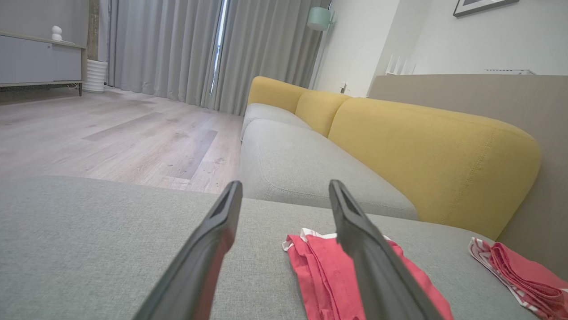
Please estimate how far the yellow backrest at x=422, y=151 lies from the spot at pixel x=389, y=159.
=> roughly 17 centimeters
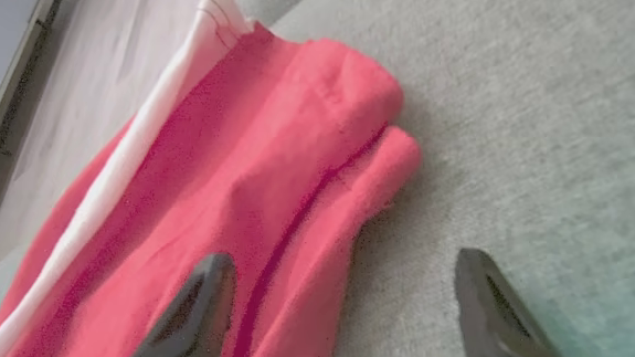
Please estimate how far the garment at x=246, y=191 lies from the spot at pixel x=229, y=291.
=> roughly 4 centimeters
